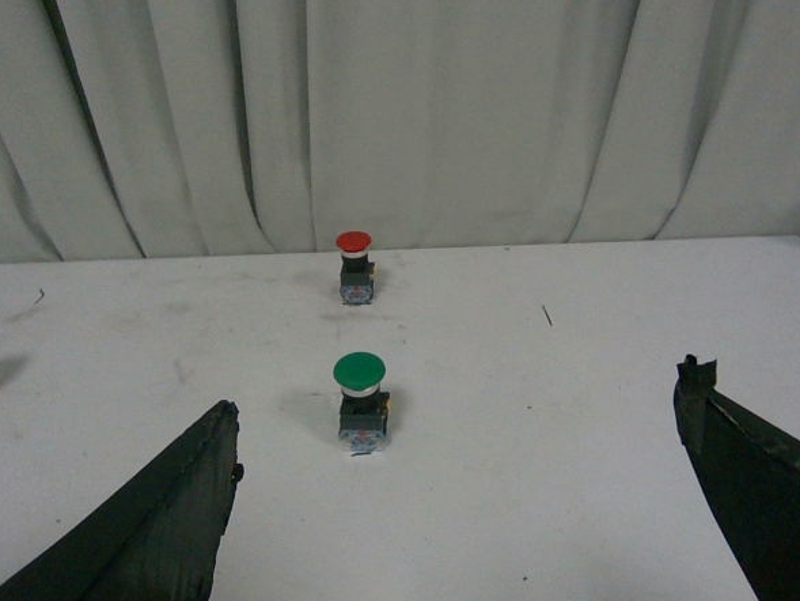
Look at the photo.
Is the round cap seen at <360, 370> inside 200 millimeters of the manipulator's finger tips?
a) No
b) Yes
-> a
